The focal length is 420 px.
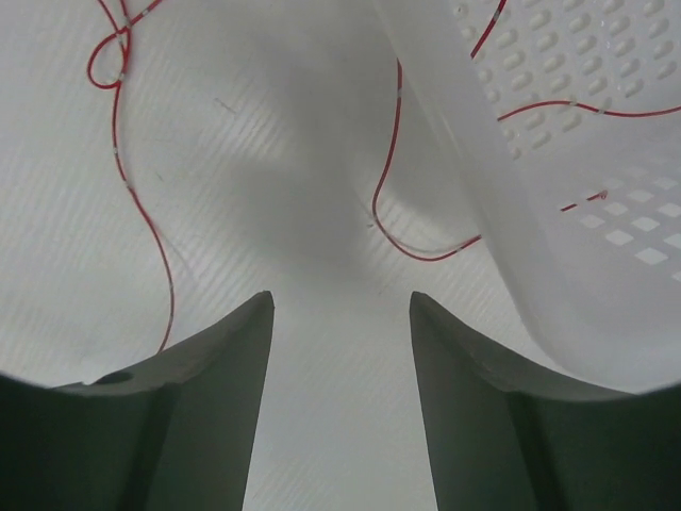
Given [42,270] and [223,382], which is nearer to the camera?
[223,382]

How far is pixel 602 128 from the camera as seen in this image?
19.8cm

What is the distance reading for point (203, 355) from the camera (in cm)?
9.1

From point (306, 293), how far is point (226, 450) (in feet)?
0.39

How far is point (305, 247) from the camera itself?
203 mm

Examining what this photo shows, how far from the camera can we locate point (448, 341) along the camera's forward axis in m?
0.10

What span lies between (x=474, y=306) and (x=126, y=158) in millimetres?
185

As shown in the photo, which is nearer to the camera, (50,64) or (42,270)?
(50,64)

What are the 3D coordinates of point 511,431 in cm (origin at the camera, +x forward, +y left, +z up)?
(6.2, -2.5, -2.6)

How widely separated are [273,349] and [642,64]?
22.3 centimetres

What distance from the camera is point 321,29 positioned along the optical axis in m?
0.18

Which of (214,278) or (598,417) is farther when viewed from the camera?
(214,278)

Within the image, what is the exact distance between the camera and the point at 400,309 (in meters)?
0.22

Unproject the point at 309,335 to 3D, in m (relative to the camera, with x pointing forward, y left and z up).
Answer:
(0.216, 0.017, -0.039)

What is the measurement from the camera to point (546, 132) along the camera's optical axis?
19.7 centimetres

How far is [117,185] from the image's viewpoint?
186 millimetres

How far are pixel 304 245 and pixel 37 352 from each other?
144mm
